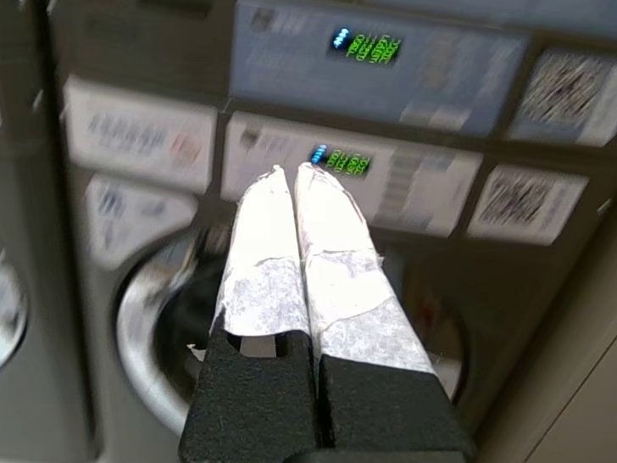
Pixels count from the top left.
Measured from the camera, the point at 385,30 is 53.6 centimeters away.
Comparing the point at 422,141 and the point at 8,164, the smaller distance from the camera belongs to the point at 422,141.
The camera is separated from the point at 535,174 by 63.0 centimeters.
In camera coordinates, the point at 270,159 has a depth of 63.2 centimeters.
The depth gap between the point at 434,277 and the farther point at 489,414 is 24.1 centimeters.
